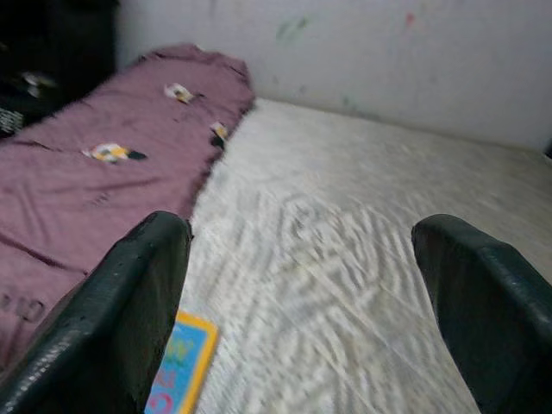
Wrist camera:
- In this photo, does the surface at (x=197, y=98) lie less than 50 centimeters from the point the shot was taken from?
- No
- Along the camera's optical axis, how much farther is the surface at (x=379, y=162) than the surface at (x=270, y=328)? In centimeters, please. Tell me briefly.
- Something like 56.3 centimeters.
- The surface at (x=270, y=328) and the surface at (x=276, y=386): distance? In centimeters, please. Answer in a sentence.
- I get 8.5 centimeters.
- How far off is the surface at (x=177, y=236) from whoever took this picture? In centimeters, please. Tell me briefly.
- Estimated at 9.1 centimeters.
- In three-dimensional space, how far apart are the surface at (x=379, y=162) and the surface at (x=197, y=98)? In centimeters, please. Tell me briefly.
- 63.4 centimeters
